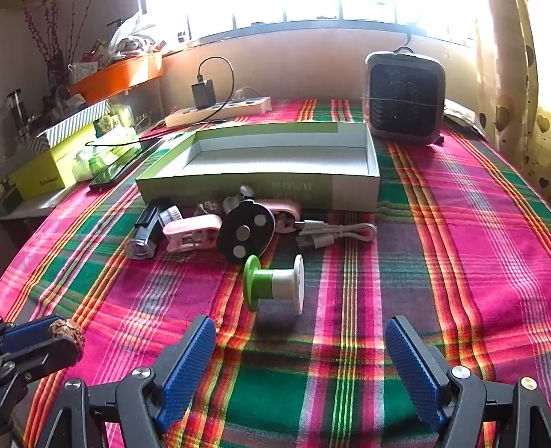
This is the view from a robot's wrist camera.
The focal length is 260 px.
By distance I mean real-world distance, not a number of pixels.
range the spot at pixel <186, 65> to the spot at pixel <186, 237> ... 67.5 centimeters
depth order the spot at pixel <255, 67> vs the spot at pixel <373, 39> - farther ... the spot at pixel <255, 67>
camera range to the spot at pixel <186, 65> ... 63.7 centimeters
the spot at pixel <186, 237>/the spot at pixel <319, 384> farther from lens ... the spot at pixel <186, 237>
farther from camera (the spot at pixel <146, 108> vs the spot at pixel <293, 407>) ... the spot at pixel <146, 108>
